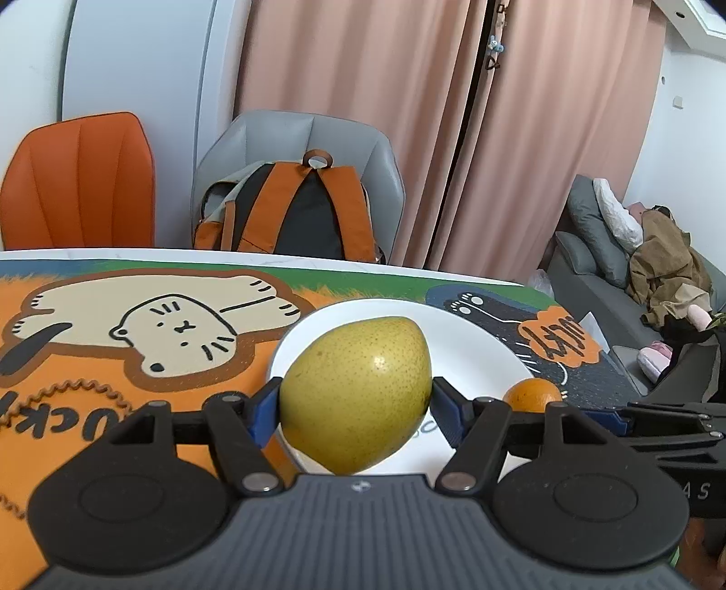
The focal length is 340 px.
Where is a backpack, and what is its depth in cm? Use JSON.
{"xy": [276, 208], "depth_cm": 61.0}
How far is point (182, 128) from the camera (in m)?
0.756
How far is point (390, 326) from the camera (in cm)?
13.5
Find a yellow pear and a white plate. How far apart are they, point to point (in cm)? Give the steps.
Yellow pear: at (356, 392), depth ≈ 11.4 cm
White plate: at (467, 355), depth ≈ 28.4 cm
Offset across the image ≈ 9.7 cm
Depth offset = 28.4 - 11.4 = 17.0 cm
Straight-line distance = sqrt(offset across the image^2 + depth offset^2) = sqrt(9.7^2 + 17.0^2) = 19.6 cm
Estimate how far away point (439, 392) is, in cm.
12.5
